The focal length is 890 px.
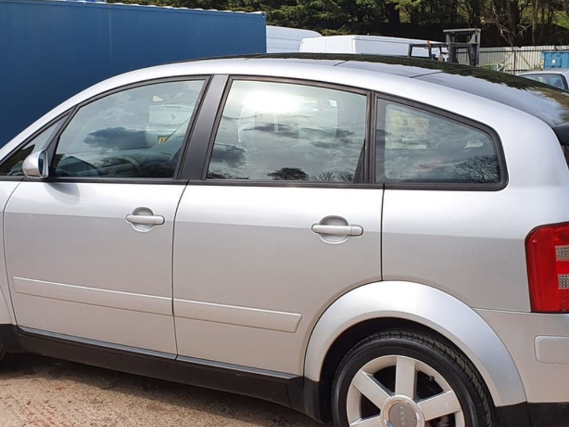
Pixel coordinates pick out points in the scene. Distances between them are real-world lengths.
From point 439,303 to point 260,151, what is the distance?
1.05 m

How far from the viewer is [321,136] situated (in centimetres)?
364

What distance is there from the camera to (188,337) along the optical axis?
152 inches

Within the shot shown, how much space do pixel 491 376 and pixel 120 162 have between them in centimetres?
199

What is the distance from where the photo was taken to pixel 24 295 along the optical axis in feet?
14.3

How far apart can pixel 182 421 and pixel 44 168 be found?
4.47ft

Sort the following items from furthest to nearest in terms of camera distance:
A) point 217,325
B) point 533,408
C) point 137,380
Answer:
1. point 137,380
2. point 217,325
3. point 533,408

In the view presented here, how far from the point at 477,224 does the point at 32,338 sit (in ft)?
7.80

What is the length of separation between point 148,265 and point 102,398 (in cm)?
94

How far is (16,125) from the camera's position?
14305 mm

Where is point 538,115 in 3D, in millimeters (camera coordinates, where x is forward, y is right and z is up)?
(3378, 956, 366)

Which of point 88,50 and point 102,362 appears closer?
point 102,362

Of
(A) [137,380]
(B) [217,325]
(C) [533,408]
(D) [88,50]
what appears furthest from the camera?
(D) [88,50]

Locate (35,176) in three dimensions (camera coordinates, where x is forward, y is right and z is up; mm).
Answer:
(4182, -1176, 175)

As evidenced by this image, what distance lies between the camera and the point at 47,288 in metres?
4.25

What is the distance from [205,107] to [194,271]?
75 centimetres

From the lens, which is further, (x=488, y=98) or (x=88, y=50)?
(x=88, y=50)

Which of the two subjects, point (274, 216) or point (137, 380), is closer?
point (274, 216)

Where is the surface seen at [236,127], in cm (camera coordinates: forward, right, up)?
(387, -21, 37)

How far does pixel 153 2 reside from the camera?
149ft

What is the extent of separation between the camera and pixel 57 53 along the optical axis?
14.7 metres

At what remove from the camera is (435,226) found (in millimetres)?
3223

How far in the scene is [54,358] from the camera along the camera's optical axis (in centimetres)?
469
